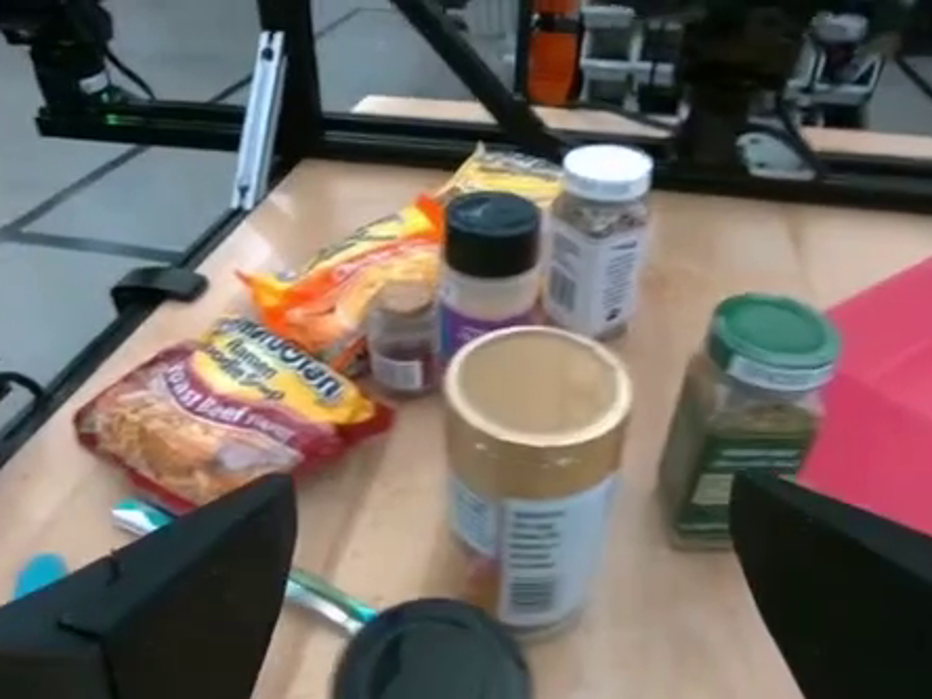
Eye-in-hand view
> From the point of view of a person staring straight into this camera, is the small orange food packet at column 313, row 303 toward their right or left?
right
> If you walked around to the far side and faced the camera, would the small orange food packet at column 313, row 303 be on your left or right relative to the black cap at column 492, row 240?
right
